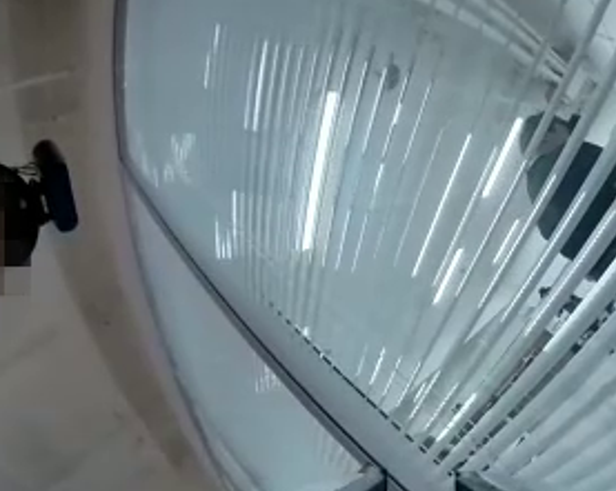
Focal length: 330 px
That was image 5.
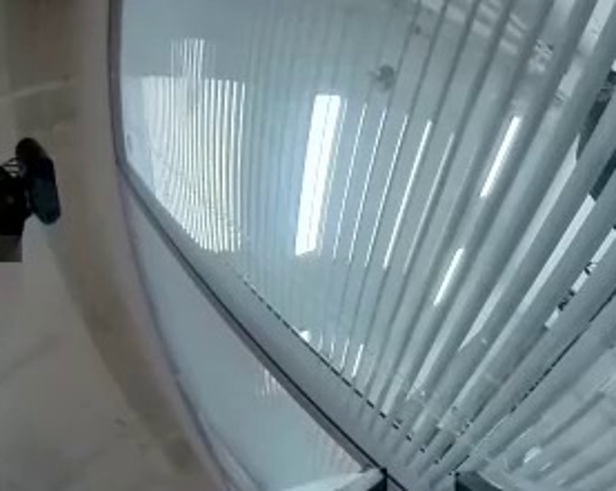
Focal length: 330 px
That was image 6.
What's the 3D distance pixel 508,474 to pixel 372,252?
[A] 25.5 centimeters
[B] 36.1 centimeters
A
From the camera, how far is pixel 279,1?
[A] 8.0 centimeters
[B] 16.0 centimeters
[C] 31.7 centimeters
C
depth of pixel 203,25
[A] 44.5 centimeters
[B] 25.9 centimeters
A
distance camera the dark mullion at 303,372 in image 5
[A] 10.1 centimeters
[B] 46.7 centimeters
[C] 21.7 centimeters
B
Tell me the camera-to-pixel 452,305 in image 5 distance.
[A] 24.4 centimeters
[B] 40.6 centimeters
A
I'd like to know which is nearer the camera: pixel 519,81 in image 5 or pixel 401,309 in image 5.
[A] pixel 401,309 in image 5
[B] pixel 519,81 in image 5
B
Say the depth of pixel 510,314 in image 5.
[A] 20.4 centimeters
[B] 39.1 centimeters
A
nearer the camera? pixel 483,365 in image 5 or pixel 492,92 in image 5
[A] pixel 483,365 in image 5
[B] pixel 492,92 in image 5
B
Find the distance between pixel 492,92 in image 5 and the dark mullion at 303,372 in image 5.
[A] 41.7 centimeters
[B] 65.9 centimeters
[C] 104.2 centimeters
A
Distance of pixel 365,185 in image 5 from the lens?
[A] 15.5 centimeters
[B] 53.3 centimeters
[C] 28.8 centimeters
C
